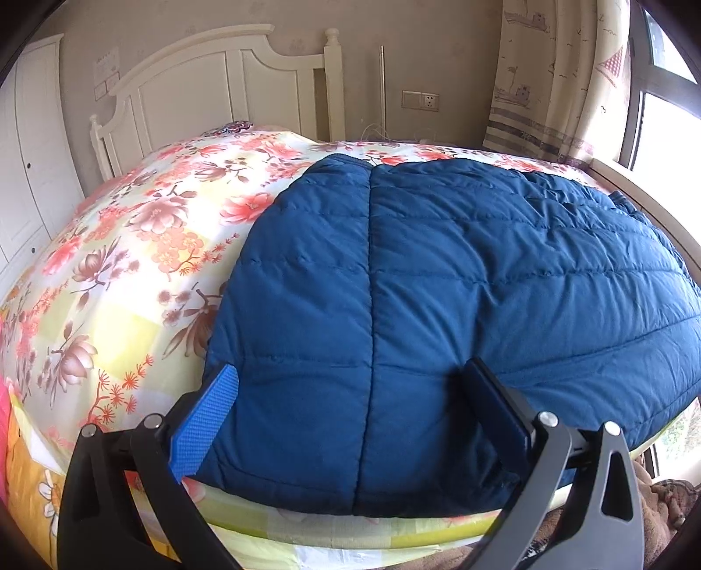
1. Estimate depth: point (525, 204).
0.153 m.
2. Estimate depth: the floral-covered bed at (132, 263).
0.185 m.
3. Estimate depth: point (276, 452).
0.085 m.
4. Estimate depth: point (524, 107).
0.673 m.
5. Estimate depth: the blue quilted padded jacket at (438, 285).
0.122 m.
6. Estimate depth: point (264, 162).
0.392 m.
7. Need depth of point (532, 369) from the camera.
0.095 m.
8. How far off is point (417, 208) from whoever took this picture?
0.162 m.
